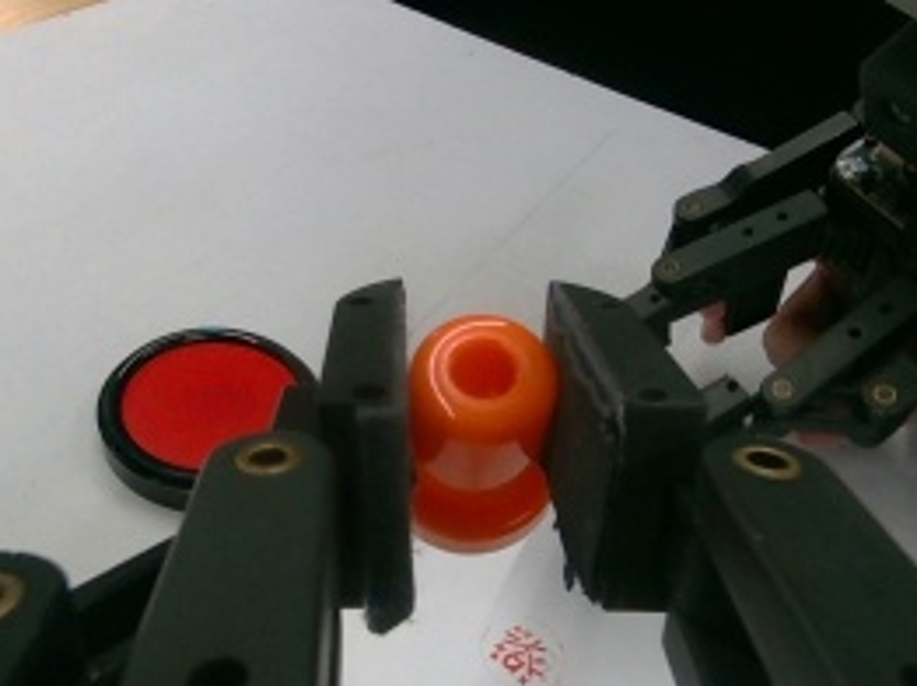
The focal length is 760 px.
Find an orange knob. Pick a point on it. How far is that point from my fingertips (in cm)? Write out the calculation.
Where the fingertips would meet: pixel (457, 387), depth ≈ 10.8 cm
Orange knob: pixel (481, 372), depth ≈ 9.8 cm
Ahead = object depth - fingertip depth = 9.8 - 10.8 = -1.0 cm
Right of the fingertips ≈ 0.3 cm
Down from the fingertips ≈ -0.1 cm
Distance = √(ahead² + right² + down²) = √((-1.0)² + 0.3² + (-0.1)²) = 1.0 cm
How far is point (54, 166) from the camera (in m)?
0.33
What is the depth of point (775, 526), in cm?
6.4
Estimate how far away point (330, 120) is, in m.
0.40
